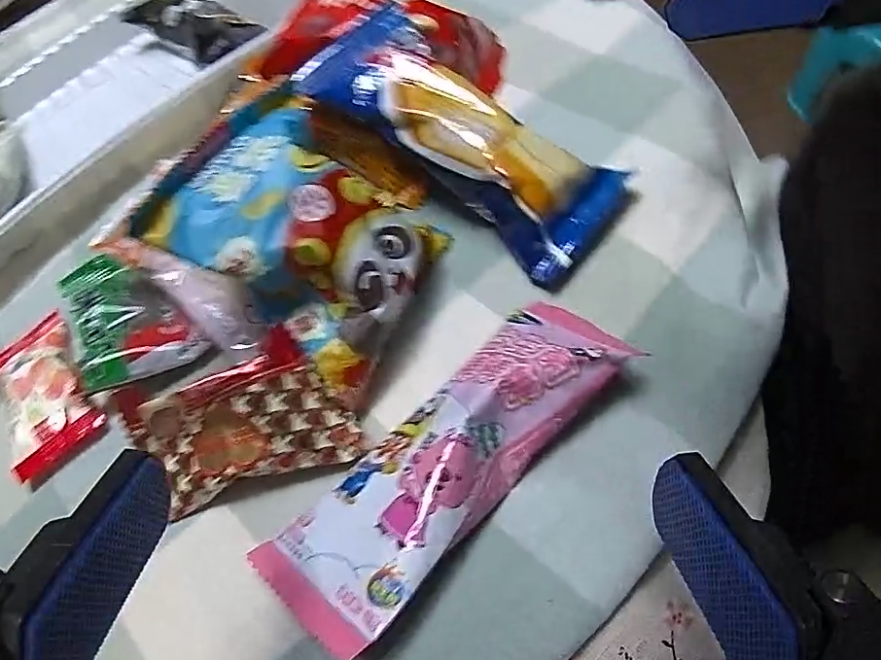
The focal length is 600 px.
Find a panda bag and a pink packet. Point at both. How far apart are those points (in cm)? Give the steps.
Panda bag: at (284, 221), depth ≈ 17.0 cm
Pink packet: at (440, 483), depth ≈ 14.8 cm
Gap in the image plane ≈ 8.2 cm
Depth gap = 17.0 − 14.8 = 2.2 cm
Total distance = √(gap in the image plane² + depth gap²) = √(8.2² + 2.2²) = 8.5 cm
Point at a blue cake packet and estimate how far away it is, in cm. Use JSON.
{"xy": [478, 143], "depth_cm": 20.7}
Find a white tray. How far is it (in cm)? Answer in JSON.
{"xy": [80, 123], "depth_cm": 33.5}
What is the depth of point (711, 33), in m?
0.166
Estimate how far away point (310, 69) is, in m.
0.236
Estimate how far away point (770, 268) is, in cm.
19.8
